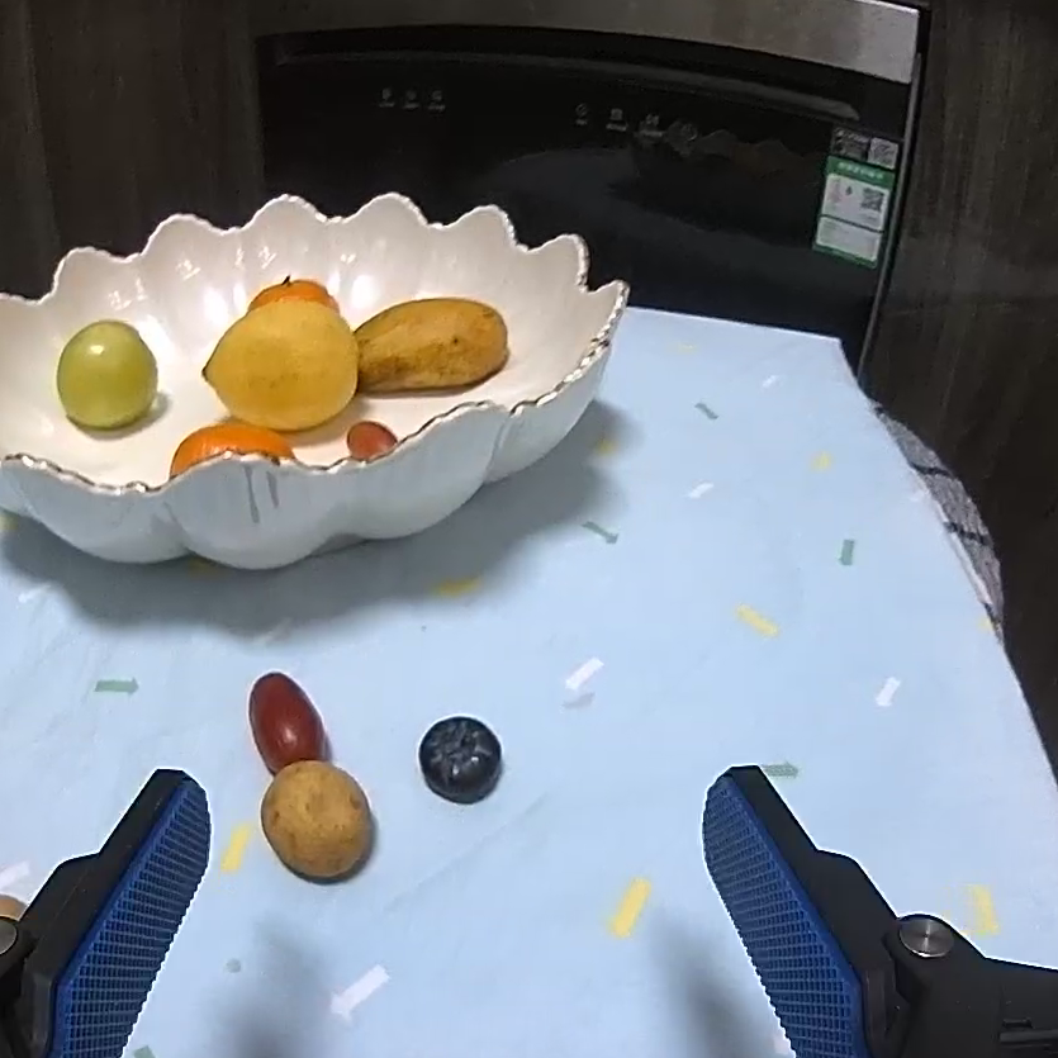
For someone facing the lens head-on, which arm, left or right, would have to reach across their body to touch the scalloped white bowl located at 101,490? left
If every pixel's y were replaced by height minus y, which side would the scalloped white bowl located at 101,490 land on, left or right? left
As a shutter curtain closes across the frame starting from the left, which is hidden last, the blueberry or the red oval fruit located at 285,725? the blueberry
